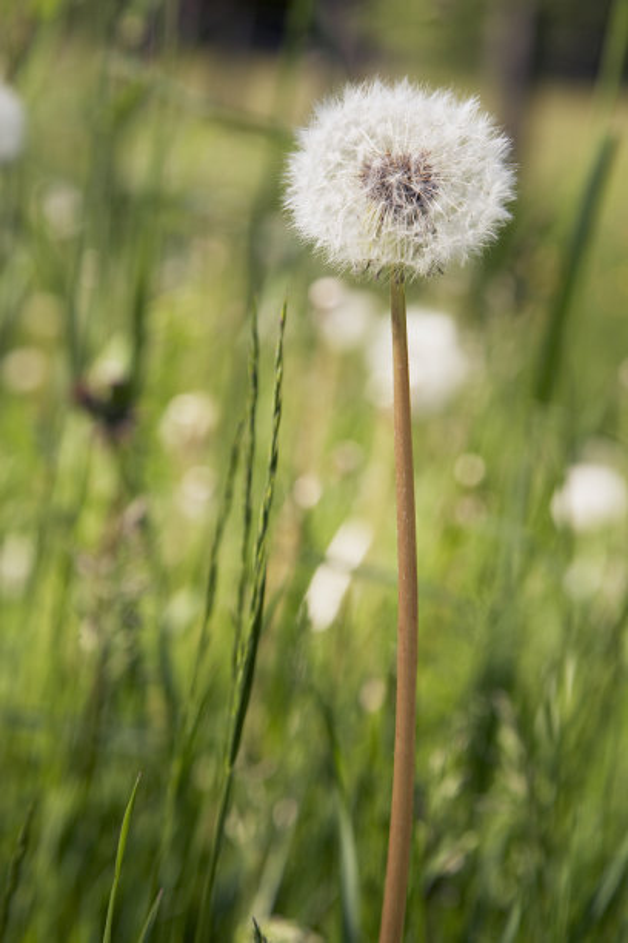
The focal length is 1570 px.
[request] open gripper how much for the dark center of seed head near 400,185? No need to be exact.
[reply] 15 mm
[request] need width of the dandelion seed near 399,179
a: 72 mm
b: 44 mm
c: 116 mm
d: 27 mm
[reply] b
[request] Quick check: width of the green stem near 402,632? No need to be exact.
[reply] 3 mm
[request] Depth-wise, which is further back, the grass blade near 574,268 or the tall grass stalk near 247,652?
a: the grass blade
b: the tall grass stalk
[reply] a
